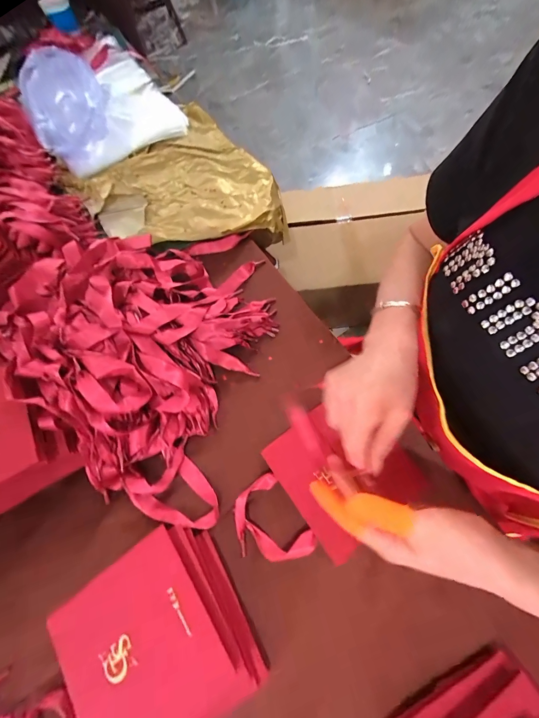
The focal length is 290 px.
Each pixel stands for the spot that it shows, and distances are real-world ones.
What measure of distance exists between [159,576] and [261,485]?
0.128 metres

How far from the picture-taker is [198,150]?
586 mm

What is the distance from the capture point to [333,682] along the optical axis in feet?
0.949

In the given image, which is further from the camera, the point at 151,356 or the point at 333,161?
the point at 333,161

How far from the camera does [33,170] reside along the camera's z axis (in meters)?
0.502

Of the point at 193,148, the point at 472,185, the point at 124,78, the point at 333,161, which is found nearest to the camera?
the point at 472,185

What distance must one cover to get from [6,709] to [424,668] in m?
0.408

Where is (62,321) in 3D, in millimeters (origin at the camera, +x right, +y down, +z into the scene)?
(-264, -49, 369)

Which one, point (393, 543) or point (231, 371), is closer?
point (393, 543)

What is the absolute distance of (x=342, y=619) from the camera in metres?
0.334

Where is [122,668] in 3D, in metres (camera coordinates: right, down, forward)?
(-0.132, 0.277, 0.259)

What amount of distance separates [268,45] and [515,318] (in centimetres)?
251.1

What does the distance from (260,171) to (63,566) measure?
26.54 inches

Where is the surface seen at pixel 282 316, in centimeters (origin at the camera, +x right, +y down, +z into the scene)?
(1.9, -6.4, 43.5)

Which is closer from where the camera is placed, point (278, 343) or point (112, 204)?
point (278, 343)

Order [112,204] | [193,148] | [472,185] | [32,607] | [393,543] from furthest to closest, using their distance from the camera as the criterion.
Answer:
[193,148] > [112,204] > [32,607] > [472,185] > [393,543]

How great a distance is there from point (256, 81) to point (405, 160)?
99.8 cm

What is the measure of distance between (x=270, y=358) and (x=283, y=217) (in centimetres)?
33.3

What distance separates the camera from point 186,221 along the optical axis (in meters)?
0.505

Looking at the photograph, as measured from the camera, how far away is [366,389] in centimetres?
24.5

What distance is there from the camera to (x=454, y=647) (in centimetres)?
28.0

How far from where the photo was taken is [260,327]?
1.367 feet

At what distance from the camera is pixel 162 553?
0.949ft
